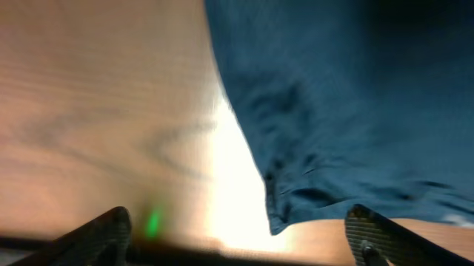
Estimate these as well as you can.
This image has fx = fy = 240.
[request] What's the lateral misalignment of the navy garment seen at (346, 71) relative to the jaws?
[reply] right by 0.067 meters
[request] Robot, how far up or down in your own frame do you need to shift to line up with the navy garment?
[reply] up by 0.041 meters
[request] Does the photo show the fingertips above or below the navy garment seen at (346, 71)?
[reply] below
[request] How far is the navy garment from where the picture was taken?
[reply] 0.149 meters
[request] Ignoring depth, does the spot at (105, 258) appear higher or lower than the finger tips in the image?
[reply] lower
